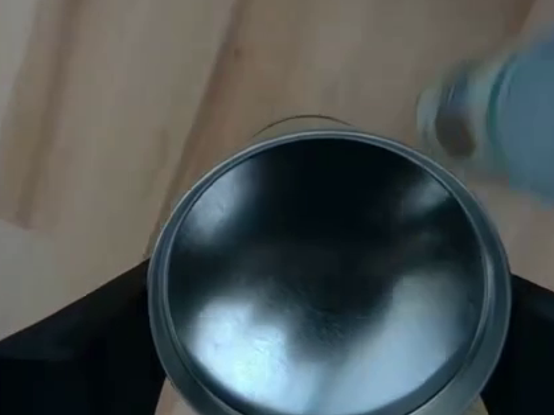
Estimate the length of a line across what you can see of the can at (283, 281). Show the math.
True span: about 6.9 cm
Endpoints: (147, 281), (509, 281)
Apparent span = 509 - 147 = 362 px
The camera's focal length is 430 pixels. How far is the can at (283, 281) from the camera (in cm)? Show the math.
Distance from the camera = focal length * true span / apparent span = 430 * 6.9 / 362 = 8.2 cm
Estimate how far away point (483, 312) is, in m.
0.08
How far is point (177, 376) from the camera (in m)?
0.08
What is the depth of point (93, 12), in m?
0.21
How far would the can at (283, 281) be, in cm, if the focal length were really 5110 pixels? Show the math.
Distance from the camera = focal length * true span / apparent span = 5110 * 6.9 / 362 = 97.4 cm
